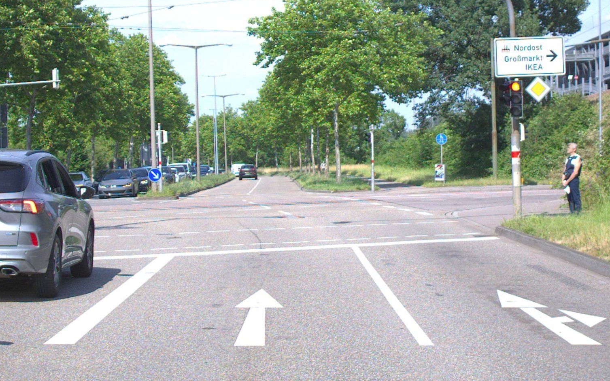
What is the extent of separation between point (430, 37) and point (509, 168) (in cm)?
856

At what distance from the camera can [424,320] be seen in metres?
13.3

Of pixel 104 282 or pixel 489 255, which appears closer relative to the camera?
pixel 104 282

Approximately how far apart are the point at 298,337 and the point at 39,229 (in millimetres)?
3920

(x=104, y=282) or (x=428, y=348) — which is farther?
(x=104, y=282)

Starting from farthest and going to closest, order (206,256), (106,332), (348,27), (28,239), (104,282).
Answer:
(348,27) > (206,256) > (104,282) > (28,239) > (106,332)

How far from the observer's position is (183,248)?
2377 cm

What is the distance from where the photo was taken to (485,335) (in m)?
12.2

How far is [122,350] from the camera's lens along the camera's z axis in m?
11.2

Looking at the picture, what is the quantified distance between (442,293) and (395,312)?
6.70ft

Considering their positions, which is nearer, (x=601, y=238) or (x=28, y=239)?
(x=28, y=239)

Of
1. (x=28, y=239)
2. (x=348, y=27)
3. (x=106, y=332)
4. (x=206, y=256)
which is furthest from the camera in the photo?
(x=348, y=27)

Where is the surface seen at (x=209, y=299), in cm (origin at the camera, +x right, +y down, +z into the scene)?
(-105, 120, 1525)

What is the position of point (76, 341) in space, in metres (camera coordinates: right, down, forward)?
(-1.93, 1.27, 11.68)

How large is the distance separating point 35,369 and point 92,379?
1.95 ft

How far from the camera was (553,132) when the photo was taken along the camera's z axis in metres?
79.2

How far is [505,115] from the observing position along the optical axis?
257ft

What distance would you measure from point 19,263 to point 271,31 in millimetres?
64108

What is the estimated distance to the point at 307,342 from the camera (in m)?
11.7

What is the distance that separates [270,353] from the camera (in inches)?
436

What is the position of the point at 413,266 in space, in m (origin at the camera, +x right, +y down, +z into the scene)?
(1.53, 1.07, 19.60)

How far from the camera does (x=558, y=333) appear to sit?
40.6 ft

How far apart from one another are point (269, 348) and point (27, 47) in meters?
58.1
